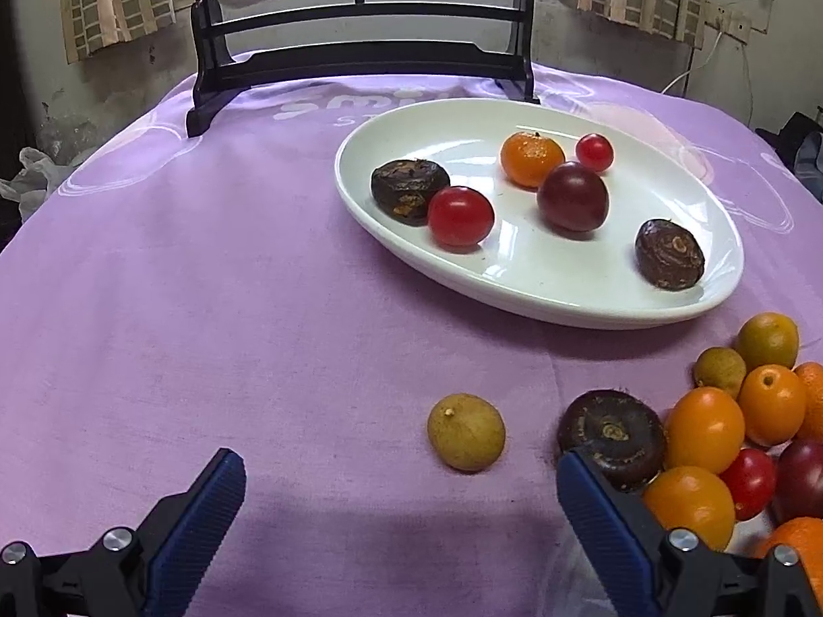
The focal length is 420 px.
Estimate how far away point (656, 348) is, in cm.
17.4
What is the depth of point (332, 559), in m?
0.120
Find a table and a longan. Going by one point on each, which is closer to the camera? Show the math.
Table: at (203, 302), depth ≈ 18.9 cm
Longan: at (466, 432), depth ≈ 13.0 cm
Compare the depths: 13.0 < 18.9
Answer: longan
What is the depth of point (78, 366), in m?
0.162
